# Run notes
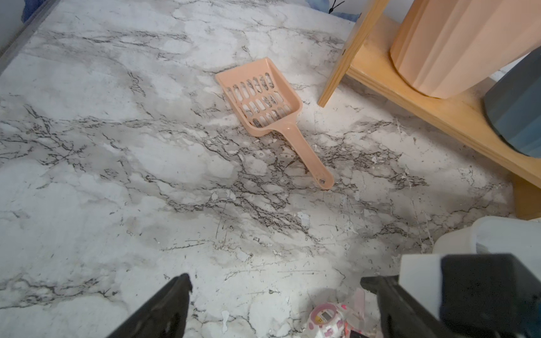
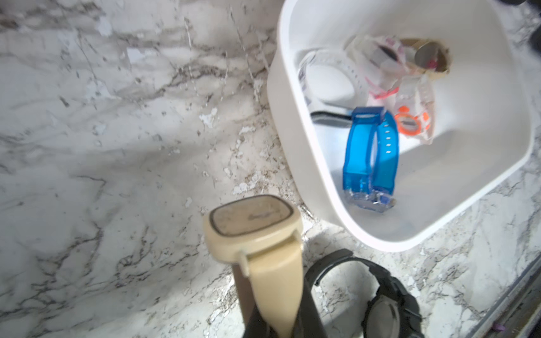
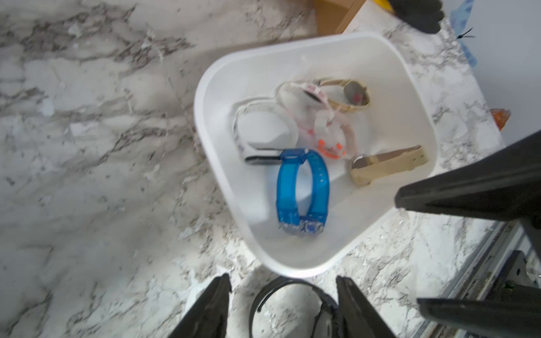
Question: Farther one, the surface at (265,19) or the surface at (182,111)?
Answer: The surface at (265,19)

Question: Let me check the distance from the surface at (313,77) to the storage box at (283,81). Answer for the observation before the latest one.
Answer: About 2.9 inches

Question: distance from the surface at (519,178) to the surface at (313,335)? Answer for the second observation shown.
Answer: About 16.3 inches

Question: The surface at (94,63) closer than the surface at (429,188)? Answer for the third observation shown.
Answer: No

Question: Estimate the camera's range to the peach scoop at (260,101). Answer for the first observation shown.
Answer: About 11.8 inches

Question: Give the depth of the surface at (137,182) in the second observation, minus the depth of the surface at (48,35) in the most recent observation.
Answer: -1.4 inches

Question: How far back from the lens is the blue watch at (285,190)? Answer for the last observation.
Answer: About 7.3 inches

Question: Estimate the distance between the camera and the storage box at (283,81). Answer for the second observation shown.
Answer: About 4.6 inches

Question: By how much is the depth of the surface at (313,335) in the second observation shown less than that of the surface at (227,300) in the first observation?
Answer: 5.7 inches

